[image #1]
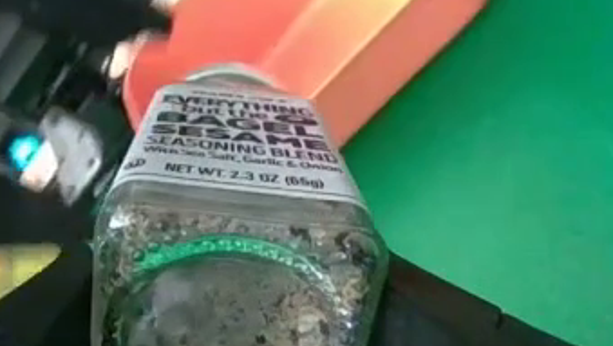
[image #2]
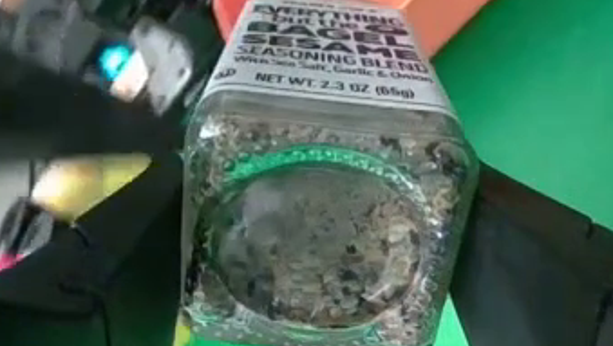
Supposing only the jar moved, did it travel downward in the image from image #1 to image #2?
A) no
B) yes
A
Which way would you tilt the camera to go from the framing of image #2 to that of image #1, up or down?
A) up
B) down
A
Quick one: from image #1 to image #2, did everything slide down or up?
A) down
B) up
B
